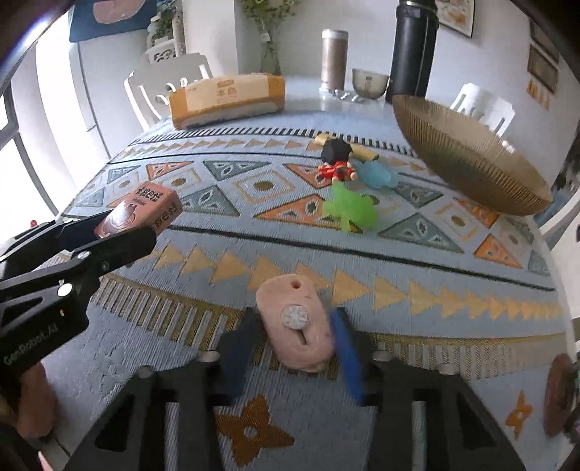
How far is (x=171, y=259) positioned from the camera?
0.153 m

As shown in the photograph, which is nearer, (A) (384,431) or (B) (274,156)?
(A) (384,431)

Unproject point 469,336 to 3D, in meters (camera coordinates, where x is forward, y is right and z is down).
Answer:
(0.113, 0.125, 0.056)

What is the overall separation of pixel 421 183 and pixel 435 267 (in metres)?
0.120

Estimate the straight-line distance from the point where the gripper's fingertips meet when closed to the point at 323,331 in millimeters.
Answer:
23

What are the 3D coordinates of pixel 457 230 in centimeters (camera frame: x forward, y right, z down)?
(17.4, 16.1, -2.6)

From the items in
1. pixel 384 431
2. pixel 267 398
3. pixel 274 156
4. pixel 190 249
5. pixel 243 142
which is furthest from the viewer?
pixel 243 142

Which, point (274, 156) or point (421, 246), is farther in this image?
point (274, 156)

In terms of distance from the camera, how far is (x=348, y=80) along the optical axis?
0.487 metres

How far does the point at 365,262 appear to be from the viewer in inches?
5.98

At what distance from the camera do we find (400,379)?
0.204 feet

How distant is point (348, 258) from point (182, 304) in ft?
0.385

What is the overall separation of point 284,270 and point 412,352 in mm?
99

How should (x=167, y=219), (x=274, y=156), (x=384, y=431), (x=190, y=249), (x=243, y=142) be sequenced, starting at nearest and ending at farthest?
1. (x=384, y=431)
2. (x=167, y=219)
3. (x=190, y=249)
4. (x=274, y=156)
5. (x=243, y=142)

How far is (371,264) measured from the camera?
0.495 ft

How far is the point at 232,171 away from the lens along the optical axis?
0.725 ft

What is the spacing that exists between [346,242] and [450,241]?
103 millimetres

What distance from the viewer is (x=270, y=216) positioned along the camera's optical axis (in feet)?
0.585

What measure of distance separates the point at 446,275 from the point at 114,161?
49.4 centimetres

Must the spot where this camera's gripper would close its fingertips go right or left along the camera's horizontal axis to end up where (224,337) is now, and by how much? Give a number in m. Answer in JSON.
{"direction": "left", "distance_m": 0.031}

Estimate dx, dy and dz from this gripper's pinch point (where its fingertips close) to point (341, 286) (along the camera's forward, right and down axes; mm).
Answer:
(12, 30, -18)

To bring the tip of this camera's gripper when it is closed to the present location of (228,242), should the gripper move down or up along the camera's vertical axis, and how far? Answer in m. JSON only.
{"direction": "up", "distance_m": 0.048}

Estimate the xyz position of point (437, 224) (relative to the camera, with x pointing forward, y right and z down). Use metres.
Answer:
(0.177, 0.137, -0.031)

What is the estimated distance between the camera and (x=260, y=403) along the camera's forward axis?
3.87 inches

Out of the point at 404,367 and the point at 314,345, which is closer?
the point at 404,367

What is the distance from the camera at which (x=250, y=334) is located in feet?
0.318

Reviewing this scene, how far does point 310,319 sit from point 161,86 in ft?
2.655
